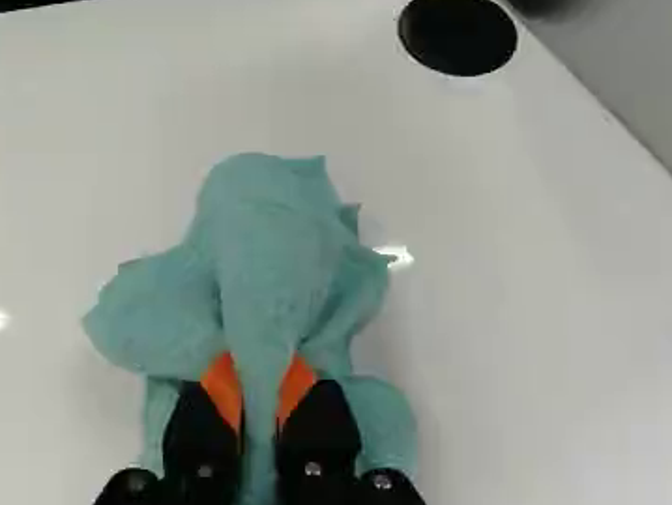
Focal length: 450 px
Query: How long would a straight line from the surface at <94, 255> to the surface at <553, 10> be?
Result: 14.0 in
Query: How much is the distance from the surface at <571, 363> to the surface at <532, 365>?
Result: 0.9 in
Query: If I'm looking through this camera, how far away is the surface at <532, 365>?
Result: 10.5 in
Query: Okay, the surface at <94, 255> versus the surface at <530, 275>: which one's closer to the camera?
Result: The surface at <94, 255>
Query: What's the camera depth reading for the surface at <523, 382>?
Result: 10.3 in
